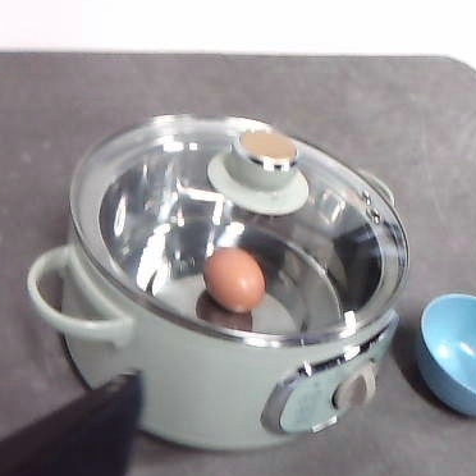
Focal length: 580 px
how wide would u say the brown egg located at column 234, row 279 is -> 5.1cm
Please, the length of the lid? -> 23.4cm
